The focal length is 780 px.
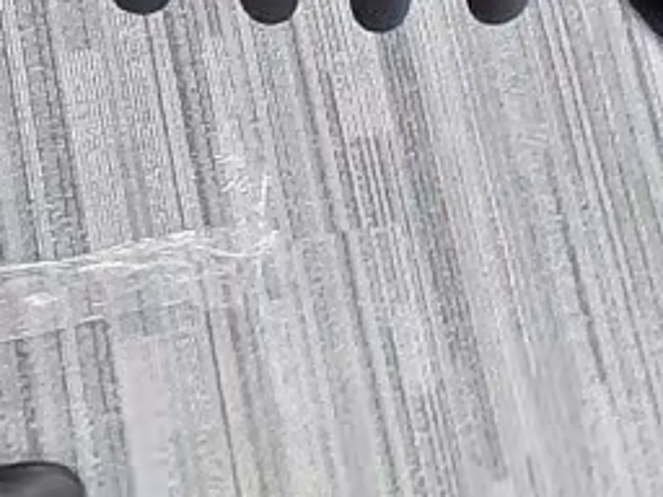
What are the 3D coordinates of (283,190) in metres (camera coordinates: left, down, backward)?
(0.037, -0.048, -0.623)

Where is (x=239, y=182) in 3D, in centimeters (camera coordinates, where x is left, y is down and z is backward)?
(7.1, -5.3, -61.3)

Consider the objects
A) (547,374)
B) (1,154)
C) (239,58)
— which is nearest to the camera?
(1,154)

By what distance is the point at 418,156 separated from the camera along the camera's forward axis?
0.666m

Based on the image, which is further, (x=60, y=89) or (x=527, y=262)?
(x=527, y=262)

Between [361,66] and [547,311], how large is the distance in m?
0.269

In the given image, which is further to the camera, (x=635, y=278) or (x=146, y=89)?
(x=635, y=278)

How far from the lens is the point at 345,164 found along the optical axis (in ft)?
2.108

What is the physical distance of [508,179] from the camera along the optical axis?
694 millimetres

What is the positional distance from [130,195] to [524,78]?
37.3 cm

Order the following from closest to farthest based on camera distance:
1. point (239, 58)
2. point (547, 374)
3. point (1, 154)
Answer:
point (1, 154), point (239, 58), point (547, 374)

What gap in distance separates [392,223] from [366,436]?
167 millimetres

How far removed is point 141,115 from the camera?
1.952 feet

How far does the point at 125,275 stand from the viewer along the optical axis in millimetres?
580

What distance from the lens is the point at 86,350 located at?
1.860 ft

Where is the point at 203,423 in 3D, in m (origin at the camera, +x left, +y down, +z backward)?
(0.091, 0.123, -0.586)

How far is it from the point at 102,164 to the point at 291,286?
16.9 cm

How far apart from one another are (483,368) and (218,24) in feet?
1.169

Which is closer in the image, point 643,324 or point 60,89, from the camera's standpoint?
point 60,89

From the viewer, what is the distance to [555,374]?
684 millimetres

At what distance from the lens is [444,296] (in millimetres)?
658

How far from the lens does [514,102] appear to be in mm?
707

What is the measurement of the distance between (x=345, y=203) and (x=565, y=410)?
26.0 cm
